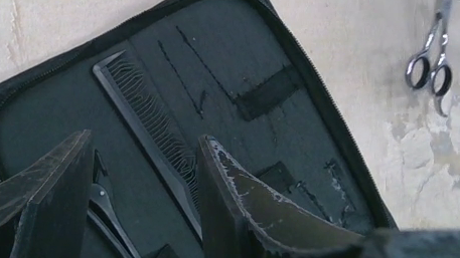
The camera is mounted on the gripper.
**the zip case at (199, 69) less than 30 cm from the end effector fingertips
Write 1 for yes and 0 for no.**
1

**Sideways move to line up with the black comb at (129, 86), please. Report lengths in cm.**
Close to 1.4 cm to the left.

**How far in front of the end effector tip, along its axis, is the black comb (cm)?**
About 8.1 cm along the axis.

